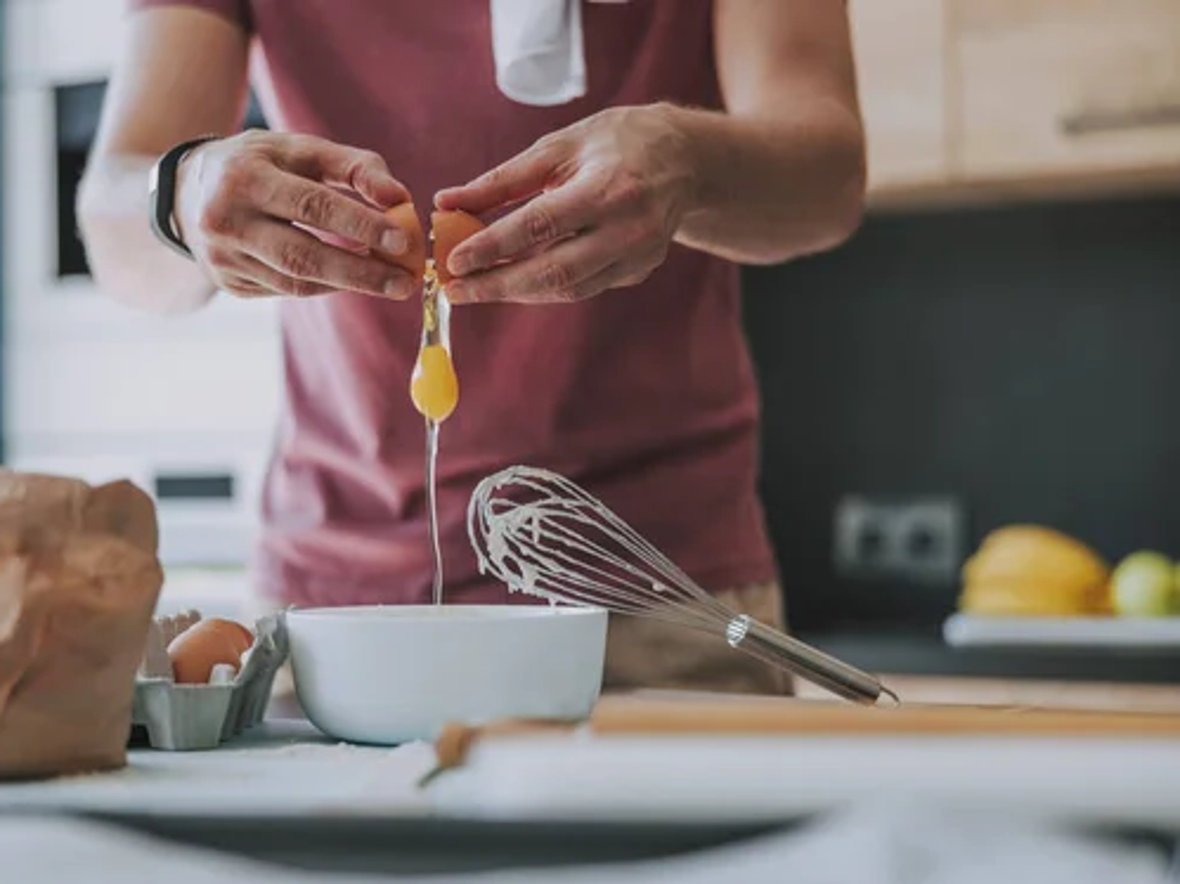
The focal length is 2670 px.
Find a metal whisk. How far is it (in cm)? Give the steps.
Pixel: (620, 570)
Edges: (474, 499), (895, 698)
Apparent size = √((895 − 474)² + (698 − 499)²) = 466 px
Physical size ≈ 28.7 cm
Depth = focal length × physical size / apparent size = 2670 × 28.7 / 466 = 164.4 cm
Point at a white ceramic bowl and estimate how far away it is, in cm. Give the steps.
Pixel: (443, 667)
Edges: (294, 674), (601, 658)
Apparent size = √((601 − 294)² + (674 − 658)²) = 307 px
Physical size ≈ 15.7 cm
Depth = focal length × physical size / apparent size = 2670 × 15.7 / 307 = 136.5 cm
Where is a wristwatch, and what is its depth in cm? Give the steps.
Pixel: (169, 195)
Edges: (164, 242), (180, 143)
Apparent size = √((180 − 164)² + (242 − 143)²) = 100 px
Physical size ≈ 6.2 cm
Depth = focal length × physical size / apparent size = 2670 × 6.2 / 100 = 165.5 cm
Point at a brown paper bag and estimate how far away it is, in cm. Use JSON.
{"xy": [10, 622], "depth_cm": 123.4}
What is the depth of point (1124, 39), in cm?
258.5
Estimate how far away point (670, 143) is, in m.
1.564
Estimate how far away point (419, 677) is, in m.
1.357
